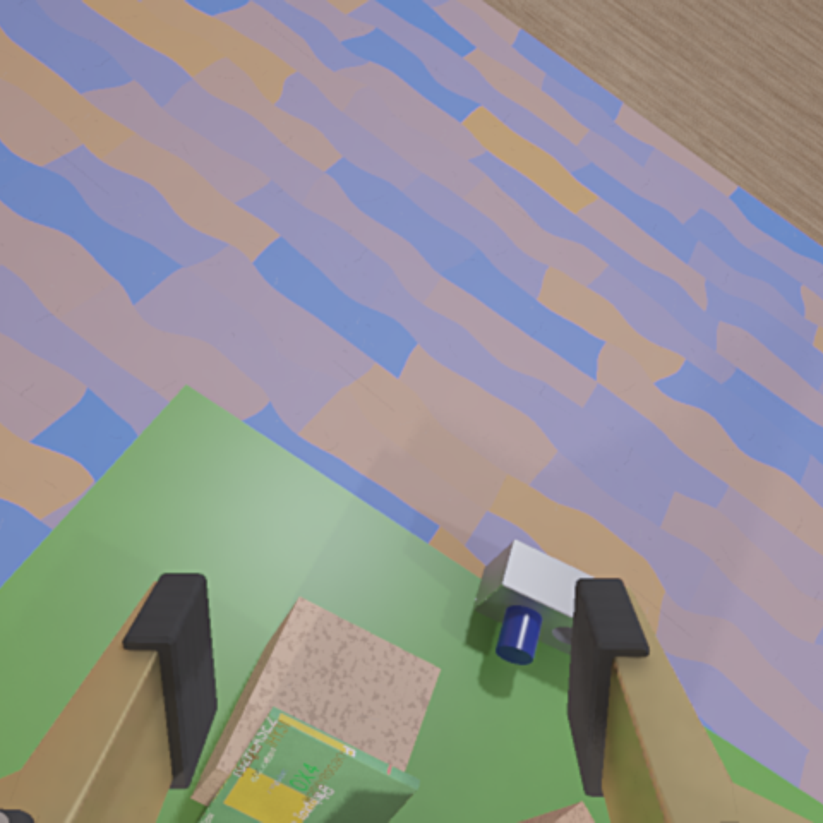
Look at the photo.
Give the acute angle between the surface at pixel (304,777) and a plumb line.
19°
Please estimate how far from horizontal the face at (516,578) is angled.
1°
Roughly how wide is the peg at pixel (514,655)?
2 cm
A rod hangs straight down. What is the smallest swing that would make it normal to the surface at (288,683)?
0°
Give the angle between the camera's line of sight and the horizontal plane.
52°
